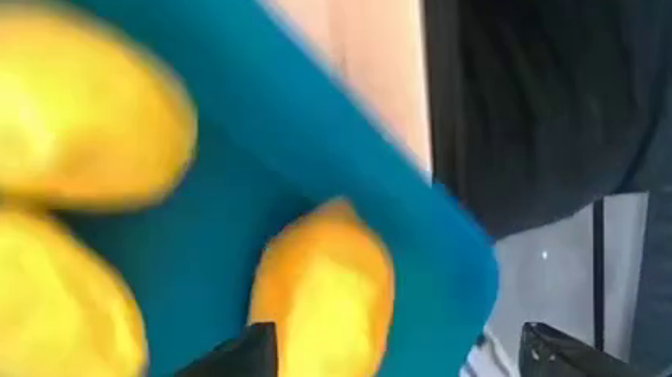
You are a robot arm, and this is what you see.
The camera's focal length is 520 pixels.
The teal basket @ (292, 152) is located 11 cm from the end effector's fingertips.
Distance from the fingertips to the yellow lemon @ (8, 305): 9 cm.
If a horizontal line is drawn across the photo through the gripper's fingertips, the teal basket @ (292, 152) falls above it.
